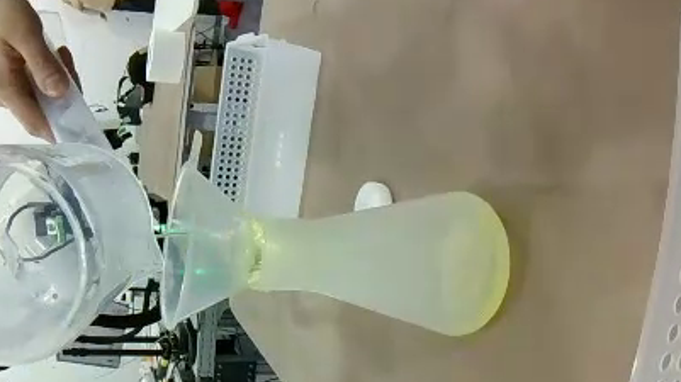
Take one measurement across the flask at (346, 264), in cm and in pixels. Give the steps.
Real size ~ 17.2 cm
Opposite edges: (248, 264), (510, 264)
Apparent size = 510 - 248 = 262 px
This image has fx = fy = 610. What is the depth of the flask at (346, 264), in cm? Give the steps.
Distance from the camera = focal length * real size / apparent size = 610 * 17.2 / 262 = 40.0 cm
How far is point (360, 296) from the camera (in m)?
0.389
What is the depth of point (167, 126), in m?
1.837
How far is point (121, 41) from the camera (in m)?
4.470
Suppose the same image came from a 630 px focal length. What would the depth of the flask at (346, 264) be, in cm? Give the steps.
Distance from the camera = focal length * real size / apparent size = 630 * 17.2 / 262 = 41.4 cm
